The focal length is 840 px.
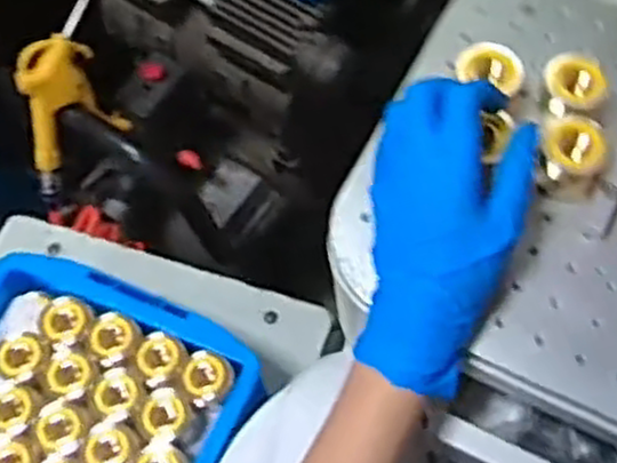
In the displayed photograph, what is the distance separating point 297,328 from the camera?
0.80 m

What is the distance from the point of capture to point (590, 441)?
1.651ft

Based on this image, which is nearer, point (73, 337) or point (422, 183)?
point (422, 183)

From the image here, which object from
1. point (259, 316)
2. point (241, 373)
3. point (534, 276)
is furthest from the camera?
point (259, 316)

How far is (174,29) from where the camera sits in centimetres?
95.9

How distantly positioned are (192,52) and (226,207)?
0.631 ft

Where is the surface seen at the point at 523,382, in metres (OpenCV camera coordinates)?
(0.121, 0.085, 0.462)

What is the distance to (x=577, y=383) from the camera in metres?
0.46

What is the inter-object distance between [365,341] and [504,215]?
103mm

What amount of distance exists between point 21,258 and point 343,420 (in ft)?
1.32

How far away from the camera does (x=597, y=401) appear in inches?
17.86

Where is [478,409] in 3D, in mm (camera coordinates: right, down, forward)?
(111, 117, 542)

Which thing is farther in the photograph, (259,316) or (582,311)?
(259,316)

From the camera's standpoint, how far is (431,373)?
0.44m

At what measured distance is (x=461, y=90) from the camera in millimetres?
442

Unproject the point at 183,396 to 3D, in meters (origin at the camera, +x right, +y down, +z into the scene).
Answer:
(-0.098, 0.130, 0.675)

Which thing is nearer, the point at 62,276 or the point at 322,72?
the point at 62,276

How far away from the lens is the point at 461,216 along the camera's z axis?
0.44 metres

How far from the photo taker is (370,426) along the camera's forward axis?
42.6 cm

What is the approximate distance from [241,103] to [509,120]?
19.96 inches

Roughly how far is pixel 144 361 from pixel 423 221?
31.6 centimetres

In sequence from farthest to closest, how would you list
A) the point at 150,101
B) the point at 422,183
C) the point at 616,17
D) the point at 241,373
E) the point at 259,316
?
the point at 150,101 → the point at 259,316 → the point at 241,373 → the point at 616,17 → the point at 422,183

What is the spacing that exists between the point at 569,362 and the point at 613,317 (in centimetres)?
4.0
